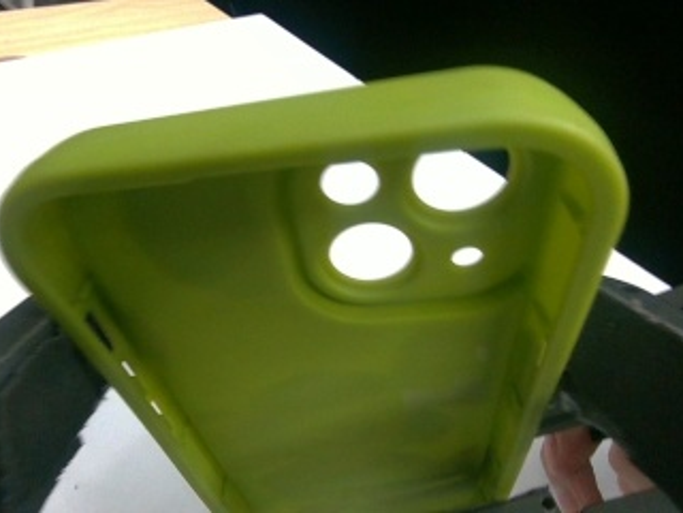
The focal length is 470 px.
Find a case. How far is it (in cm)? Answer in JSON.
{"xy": [321, 353], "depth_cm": 8.3}
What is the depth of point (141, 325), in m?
0.079
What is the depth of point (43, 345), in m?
0.068
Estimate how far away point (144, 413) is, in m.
0.083
